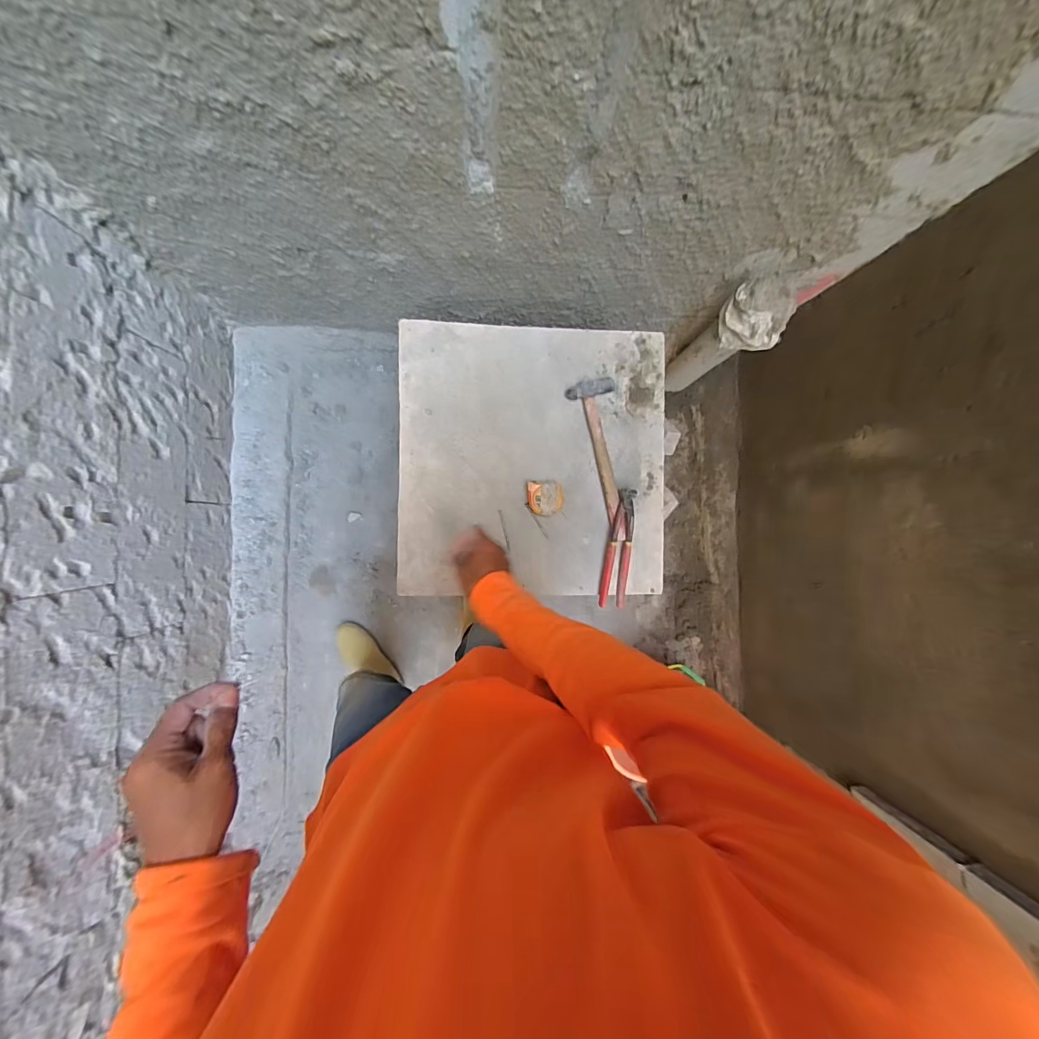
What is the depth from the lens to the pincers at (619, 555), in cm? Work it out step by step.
Edge pixels: (622, 489), (605, 607)
Actual size parallel to the image plane ≈ 22.4 cm
Size in the image = √((622 - 605)² + (607 - 489)²) = 119 px
Focal length ≈ 450 px
Depth = focal length · actual size / size in the image = 450 · 22.4 / 119 = 84.7 cm
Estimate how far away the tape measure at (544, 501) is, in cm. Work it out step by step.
Edge pixels: (525, 498), (564, 498)
Actual size parallel to the image plane ≈ 7.0 cm
Size in the image = 564 - 525 = 39 px
Depth = focal length · actual size / size in the image = 450 · 7.0 / 39 = 80.8 cm
